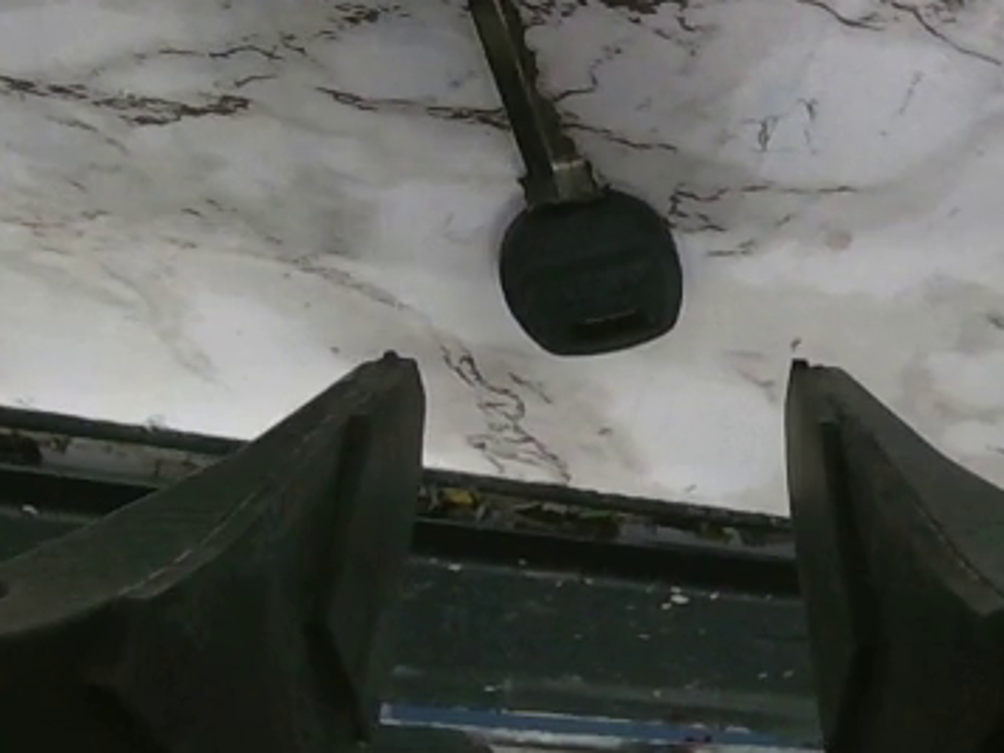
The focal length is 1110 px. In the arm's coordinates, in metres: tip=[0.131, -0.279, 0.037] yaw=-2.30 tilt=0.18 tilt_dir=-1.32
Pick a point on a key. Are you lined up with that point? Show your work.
Key: at (590, 263)
Where the gripper would land: (593, 285)
Gap right in the picture ≈ 0.000 m
Gap up in the picture ≈ 0.004 m
Picture right, in the arm's axes = (cos(yaw), sin(yaw)) = (cos(-2.30), sin(-2.30)) = (-0.666, -0.746)
Picture up, in the arm's axes = (-sin(yaw), cos(yaw)) = (0.746, -0.666)
Move = gap right * picture right + gap up * picture up = 0.000 * (-0.666, -0.746) + 0.004 * (0.746, -0.666) = (0.003, -0.003) m
Goal = tip + move = (0.131, -0.279) + (0.003, -0.003) = (0.134, -0.282) m
Distance to move = sqrt(0.003^2 + (-0.003)^2) = 0.004 m
Lined up (within 0.02 m)? 0.004 < 0.02, so yes
